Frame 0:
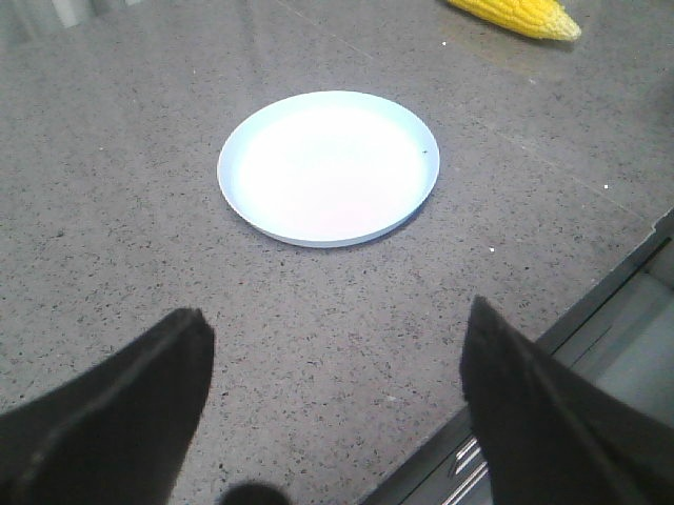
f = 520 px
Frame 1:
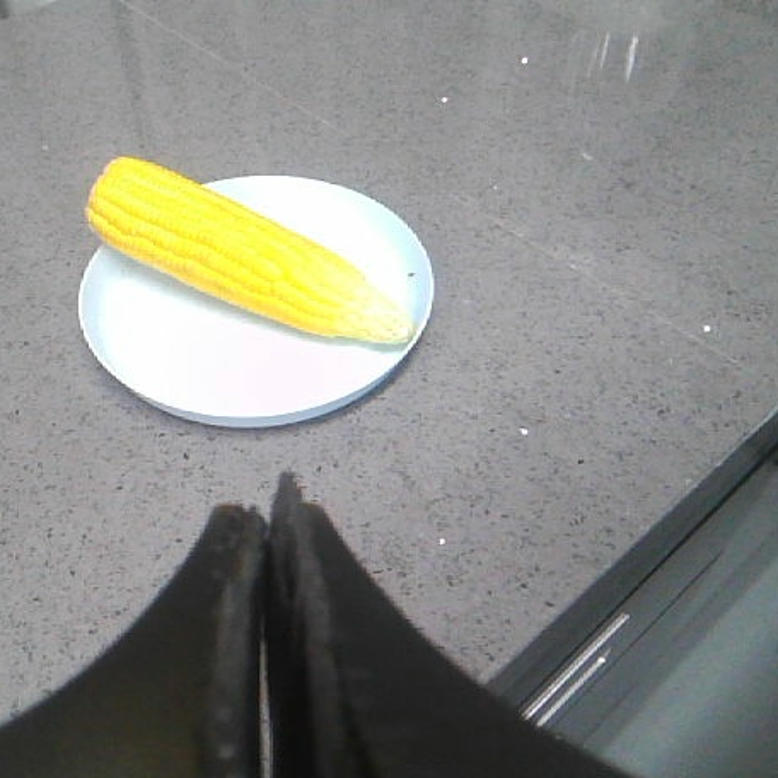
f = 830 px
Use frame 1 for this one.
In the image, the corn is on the left.
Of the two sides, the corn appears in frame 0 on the right.
